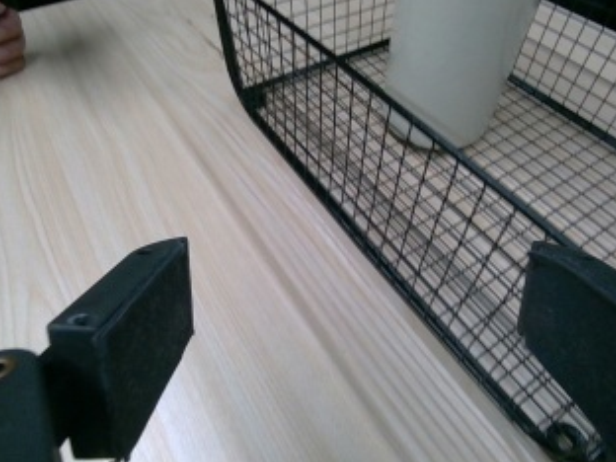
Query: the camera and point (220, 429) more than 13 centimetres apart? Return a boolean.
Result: true
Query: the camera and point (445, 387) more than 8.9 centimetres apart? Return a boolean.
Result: true
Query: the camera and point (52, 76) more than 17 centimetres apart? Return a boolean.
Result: true
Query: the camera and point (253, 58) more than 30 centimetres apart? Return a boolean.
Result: true
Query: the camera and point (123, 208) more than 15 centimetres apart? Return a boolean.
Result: true
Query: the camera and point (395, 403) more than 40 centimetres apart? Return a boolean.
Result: false
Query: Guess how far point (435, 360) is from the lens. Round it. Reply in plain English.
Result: It's about 21 centimetres away.
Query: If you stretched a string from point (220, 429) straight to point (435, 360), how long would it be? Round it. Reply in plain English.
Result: About 11 centimetres, straight-line.
